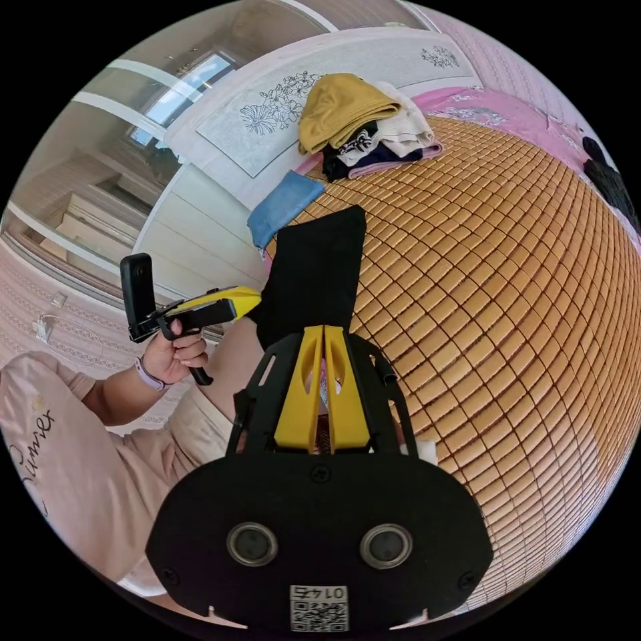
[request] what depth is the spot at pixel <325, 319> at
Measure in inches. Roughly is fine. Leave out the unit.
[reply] 12
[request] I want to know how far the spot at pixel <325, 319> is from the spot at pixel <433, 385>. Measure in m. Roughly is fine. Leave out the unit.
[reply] 0.19
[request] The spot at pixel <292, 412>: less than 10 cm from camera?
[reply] yes
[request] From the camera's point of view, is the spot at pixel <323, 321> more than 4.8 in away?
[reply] yes
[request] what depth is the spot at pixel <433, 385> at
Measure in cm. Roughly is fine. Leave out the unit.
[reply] 19
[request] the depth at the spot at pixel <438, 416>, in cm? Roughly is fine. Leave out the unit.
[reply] 17
